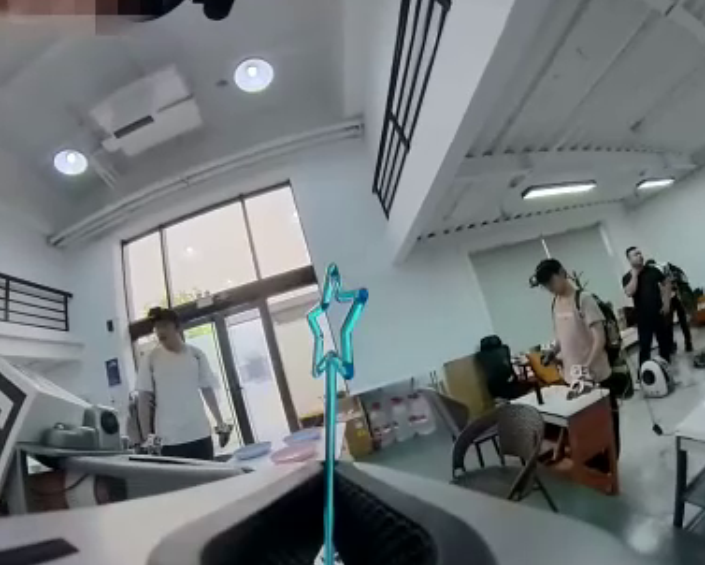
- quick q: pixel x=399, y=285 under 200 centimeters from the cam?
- No.
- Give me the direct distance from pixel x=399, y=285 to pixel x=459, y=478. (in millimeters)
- 3233 millimeters.
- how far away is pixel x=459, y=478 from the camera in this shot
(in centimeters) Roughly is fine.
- 123 centimeters.
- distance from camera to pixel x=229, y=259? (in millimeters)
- 4556 millimeters.
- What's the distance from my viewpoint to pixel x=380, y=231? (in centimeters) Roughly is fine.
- 453 centimeters.
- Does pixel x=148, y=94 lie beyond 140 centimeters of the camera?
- Yes.
